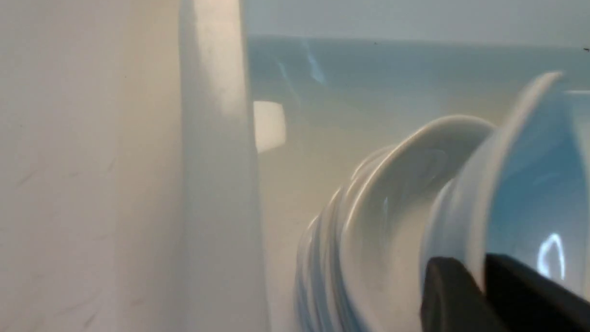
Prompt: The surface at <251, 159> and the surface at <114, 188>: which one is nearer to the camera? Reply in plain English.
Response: I'd say the surface at <251, 159>.

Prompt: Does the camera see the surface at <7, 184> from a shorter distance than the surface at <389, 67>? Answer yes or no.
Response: Yes.

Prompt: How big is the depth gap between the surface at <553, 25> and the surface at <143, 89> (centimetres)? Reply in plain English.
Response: Looks like 7.6 cm.

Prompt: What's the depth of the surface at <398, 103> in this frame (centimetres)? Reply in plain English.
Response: It's roughly 37.9 cm from the lens.

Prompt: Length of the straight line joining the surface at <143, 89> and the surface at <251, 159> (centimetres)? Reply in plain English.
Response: Roughly 18.8 cm.

